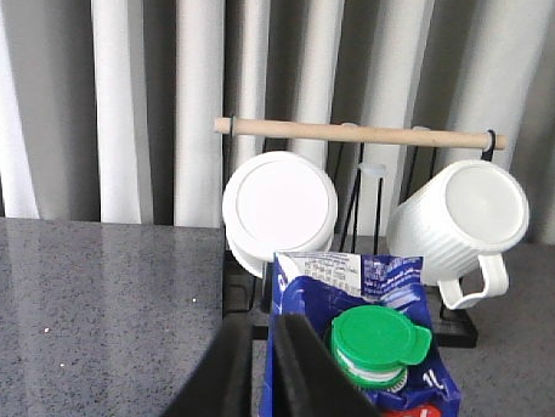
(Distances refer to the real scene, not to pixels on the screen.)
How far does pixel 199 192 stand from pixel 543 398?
39.4cm

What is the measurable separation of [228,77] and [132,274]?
0.757ft

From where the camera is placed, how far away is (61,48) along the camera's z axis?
2.010 ft

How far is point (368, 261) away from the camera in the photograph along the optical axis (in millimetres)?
256

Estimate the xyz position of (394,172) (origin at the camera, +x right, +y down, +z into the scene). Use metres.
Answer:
(0.133, -0.042, 0.679)

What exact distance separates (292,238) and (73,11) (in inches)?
14.01

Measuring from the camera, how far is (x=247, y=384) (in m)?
0.090

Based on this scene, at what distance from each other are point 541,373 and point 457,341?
70mm

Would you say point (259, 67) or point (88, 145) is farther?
point (88, 145)

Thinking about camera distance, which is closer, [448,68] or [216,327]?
[216,327]

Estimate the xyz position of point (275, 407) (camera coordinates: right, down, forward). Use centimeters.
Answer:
(0.0, 3.5, 10.5)

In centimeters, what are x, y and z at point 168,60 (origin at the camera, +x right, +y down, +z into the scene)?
(-11.6, -15.8, 63.4)

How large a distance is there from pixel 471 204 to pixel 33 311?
38.0cm

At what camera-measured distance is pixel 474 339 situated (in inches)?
20.61

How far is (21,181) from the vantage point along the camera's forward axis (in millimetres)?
654

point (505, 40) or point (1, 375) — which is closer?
point (1, 375)

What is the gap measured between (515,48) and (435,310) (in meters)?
0.281

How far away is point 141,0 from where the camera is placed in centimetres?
58.5

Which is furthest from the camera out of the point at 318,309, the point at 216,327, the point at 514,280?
the point at 514,280

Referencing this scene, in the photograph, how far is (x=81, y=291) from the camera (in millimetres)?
560

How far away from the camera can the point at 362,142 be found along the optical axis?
20.00 inches

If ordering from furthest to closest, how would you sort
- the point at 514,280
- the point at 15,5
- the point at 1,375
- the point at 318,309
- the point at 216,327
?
the point at 514,280, the point at 15,5, the point at 216,327, the point at 1,375, the point at 318,309

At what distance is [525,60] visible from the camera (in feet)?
2.023
